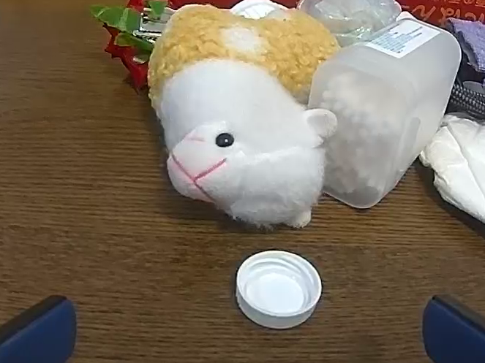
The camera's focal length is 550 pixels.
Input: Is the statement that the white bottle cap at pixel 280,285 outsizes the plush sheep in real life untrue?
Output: yes
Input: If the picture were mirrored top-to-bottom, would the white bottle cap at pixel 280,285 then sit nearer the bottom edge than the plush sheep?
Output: no
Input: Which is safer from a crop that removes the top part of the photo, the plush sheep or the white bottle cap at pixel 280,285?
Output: the white bottle cap
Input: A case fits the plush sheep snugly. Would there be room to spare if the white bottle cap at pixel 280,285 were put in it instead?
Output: yes
